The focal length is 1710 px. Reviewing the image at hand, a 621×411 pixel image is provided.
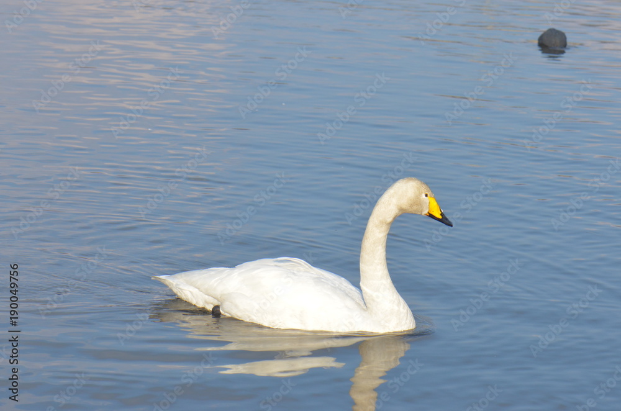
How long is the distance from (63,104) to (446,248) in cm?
1118

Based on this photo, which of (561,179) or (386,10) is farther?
(386,10)

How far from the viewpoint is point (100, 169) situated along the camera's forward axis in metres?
23.2

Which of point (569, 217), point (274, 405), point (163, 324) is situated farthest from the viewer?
point (569, 217)

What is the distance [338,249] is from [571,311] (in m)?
3.59

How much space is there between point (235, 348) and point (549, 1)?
5322 centimetres

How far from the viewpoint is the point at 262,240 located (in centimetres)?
1955

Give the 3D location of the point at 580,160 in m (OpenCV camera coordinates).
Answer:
(4.26, -0.71, 27.00)

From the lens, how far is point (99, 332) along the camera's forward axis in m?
14.6

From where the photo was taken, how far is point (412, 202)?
15047 mm

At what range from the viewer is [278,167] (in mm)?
24437

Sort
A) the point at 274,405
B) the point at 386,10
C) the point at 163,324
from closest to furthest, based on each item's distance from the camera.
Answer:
1. the point at 274,405
2. the point at 163,324
3. the point at 386,10

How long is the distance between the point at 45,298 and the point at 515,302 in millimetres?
4690

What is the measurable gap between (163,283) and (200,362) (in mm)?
3191

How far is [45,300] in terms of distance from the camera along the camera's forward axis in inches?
619

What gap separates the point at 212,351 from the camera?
556 inches

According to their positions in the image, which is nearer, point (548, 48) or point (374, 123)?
point (374, 123)

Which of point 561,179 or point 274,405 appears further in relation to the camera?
point 561,179

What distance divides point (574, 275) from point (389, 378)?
5.11m

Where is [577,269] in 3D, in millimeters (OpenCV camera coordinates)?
(2917, 701, 18641)

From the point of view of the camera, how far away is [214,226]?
20.0m

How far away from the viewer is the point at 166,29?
43906 mm

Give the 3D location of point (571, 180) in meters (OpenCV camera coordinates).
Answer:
(3.81, -0.37, 25.00)
